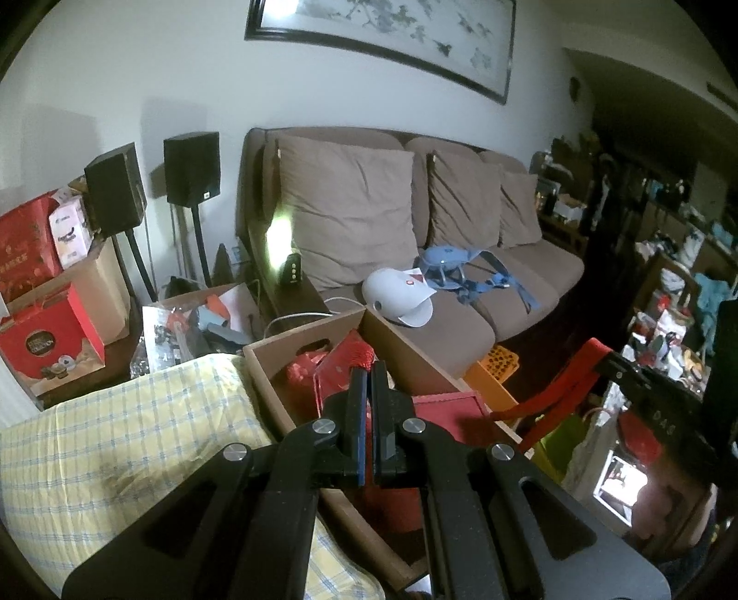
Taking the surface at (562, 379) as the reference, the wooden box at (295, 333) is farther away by 27.1 cm.
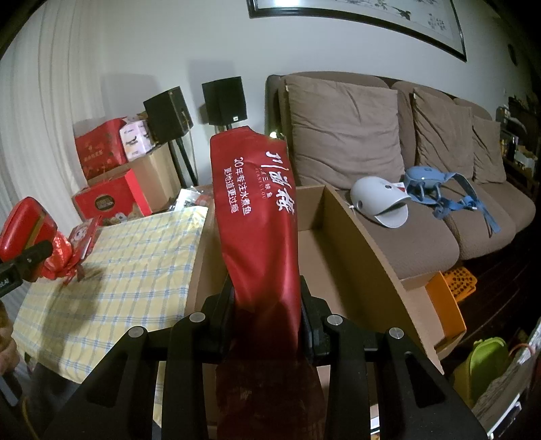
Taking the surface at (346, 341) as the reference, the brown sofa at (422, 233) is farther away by 48.6 cm.
